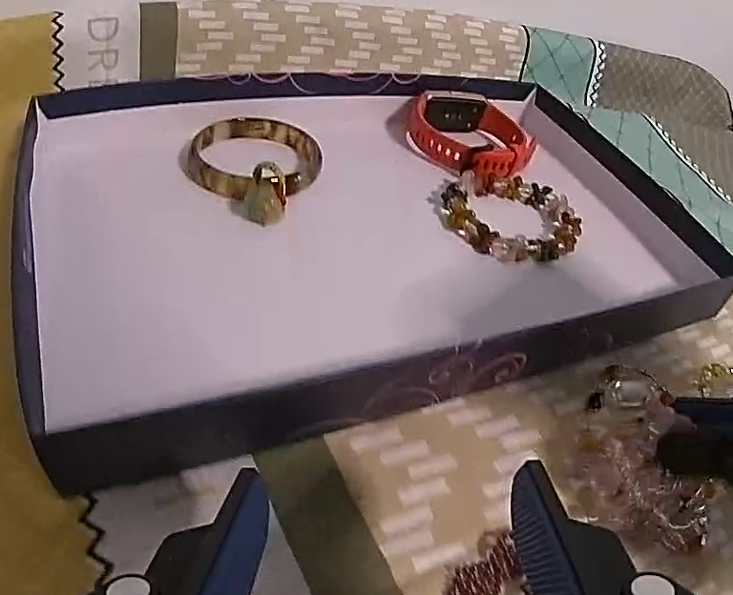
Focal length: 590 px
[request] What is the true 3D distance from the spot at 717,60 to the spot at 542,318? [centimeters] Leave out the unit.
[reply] 57.6
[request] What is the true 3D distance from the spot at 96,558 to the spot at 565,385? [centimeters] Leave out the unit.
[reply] 16.8
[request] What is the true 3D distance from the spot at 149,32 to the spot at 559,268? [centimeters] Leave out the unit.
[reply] 26.3
